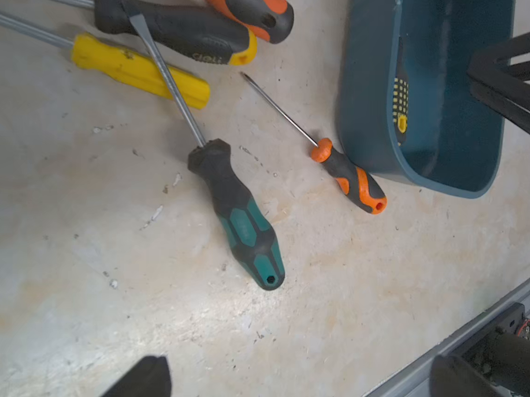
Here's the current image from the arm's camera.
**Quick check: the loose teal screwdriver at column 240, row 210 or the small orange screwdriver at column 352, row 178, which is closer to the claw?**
The loose teal screwdriver

